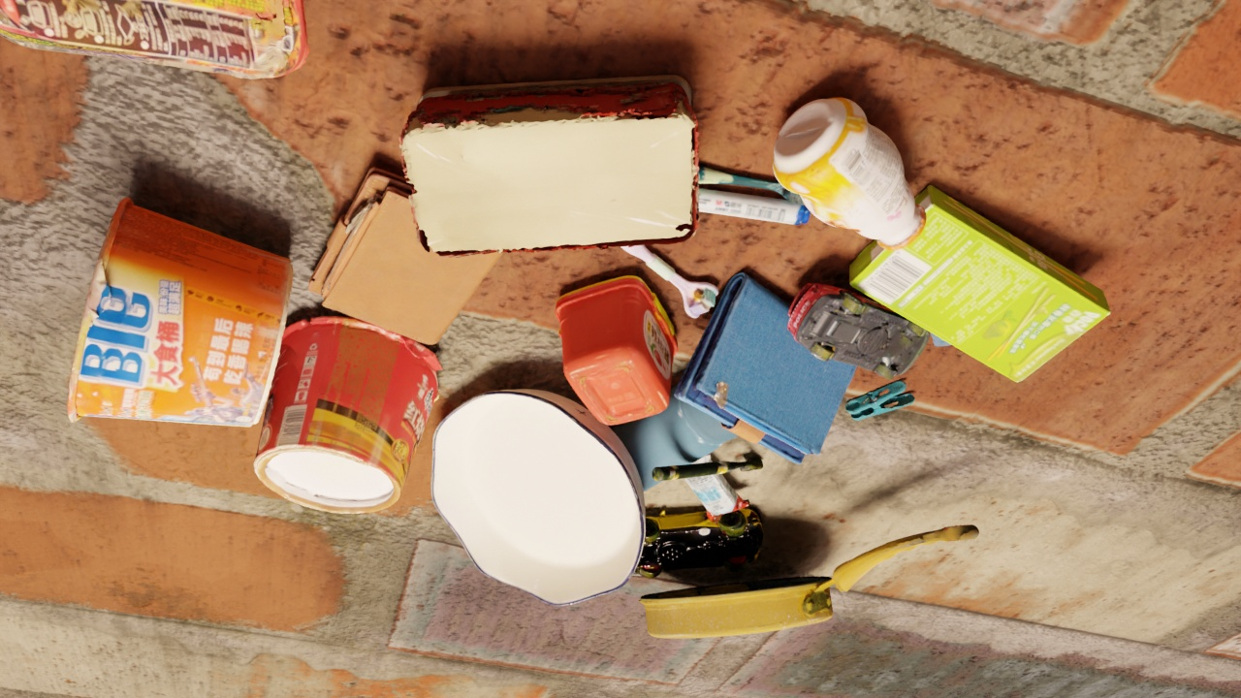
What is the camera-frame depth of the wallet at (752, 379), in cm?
67.3
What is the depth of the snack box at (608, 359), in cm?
66.1
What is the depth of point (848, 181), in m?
0.517
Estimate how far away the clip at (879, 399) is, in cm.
75.3
